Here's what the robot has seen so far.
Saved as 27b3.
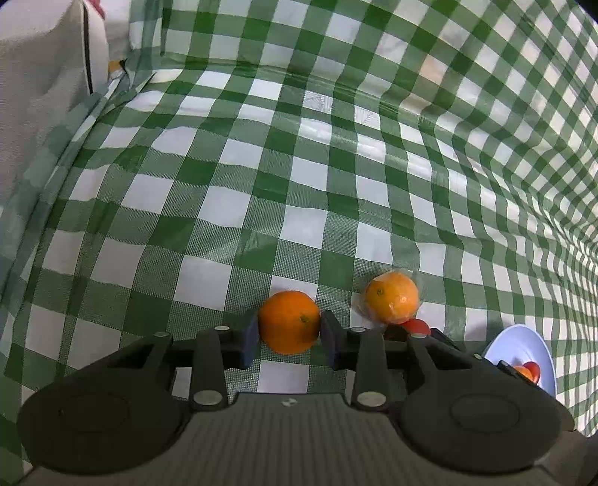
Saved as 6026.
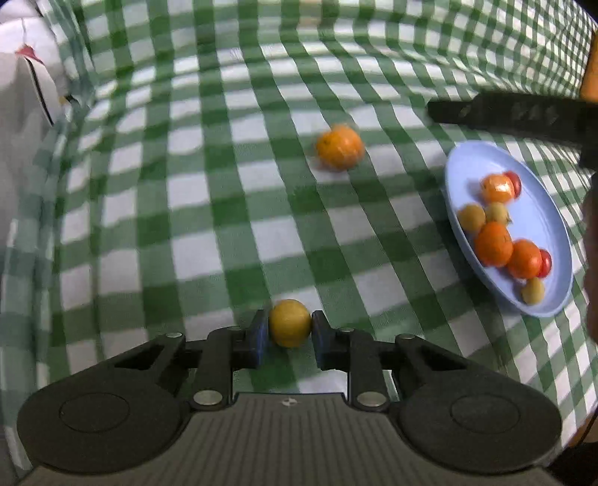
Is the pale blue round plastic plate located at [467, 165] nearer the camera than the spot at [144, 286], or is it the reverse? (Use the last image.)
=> The spot at [144, 286]
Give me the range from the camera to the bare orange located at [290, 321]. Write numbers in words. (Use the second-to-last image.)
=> Fourteen centimetres
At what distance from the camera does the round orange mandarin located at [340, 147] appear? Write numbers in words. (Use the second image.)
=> Twenty-one centimetres
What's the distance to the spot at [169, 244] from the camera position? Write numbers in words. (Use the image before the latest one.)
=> Seventeen centimetres
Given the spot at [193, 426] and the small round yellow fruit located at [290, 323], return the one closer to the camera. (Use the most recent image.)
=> The spot at [193, 426]
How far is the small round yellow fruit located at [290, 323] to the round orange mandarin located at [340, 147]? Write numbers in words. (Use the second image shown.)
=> Fifteen centimetres
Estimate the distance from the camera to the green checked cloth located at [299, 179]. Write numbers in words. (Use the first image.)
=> Twenty-three centimetres
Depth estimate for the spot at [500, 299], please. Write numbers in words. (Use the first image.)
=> Twenty-four centimetres
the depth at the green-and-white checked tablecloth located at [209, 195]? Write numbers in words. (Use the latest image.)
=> Twenty-one centimetres
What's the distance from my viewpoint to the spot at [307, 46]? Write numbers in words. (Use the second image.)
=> Thirty-two centimetres
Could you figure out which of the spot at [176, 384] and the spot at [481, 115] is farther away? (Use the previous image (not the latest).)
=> The spot at [481, 115]
